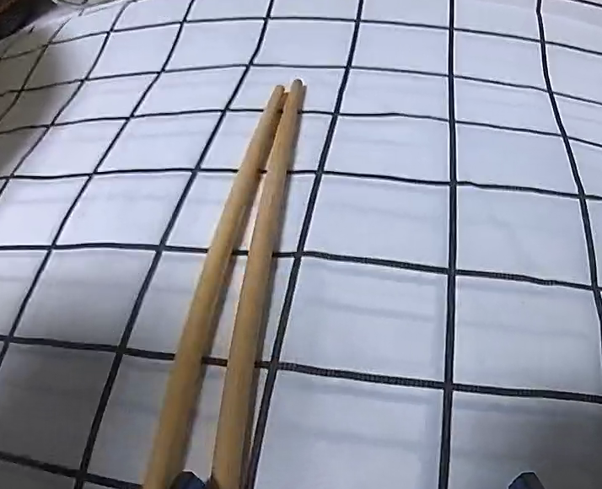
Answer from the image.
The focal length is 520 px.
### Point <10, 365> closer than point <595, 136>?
yes

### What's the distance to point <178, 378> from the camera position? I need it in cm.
13.5 centimeters

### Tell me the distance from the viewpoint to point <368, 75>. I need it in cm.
23.2 centimeters

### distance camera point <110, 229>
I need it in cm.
18.1 centimeters

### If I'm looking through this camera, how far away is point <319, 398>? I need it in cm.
13.1 centimeters

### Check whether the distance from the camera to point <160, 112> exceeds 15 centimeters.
yes

